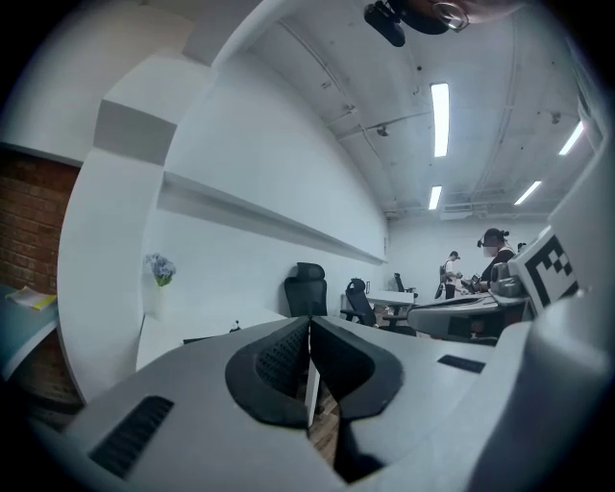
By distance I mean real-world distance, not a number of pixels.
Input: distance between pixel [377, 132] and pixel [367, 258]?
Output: approx 2.48 m
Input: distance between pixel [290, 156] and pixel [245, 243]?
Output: approx 0.87 m
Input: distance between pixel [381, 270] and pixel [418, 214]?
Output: approx 2.29 m
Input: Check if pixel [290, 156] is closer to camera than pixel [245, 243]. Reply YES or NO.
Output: NO
